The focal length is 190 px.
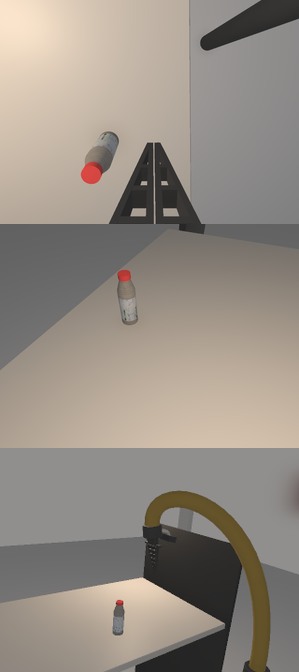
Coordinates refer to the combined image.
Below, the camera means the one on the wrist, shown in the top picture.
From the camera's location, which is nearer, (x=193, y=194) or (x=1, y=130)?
(x=1, y=130)

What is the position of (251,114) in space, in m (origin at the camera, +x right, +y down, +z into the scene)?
(0.652, 0.013, 1.224)

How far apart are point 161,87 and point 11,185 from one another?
1.354 feet

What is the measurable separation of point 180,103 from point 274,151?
3.909ft

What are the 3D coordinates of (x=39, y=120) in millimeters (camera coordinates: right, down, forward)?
(-239, 18, 415)

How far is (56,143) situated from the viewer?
42.7cm

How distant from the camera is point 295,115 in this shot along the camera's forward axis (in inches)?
48.57

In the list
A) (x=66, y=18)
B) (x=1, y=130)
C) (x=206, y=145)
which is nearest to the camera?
(x=66, y=18)

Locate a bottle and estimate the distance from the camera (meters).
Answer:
[100,157], 0.310 meters

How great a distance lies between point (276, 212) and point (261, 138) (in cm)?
58.6

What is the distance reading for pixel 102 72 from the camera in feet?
1.308

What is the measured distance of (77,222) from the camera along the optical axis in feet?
1.537

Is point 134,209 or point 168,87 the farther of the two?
point 134,209

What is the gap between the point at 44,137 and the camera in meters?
0.424

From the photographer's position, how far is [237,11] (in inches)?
43.30

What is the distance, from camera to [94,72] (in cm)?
39.8

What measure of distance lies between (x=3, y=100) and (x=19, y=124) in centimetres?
5.8

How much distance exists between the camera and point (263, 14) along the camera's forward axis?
53.2 centimetres
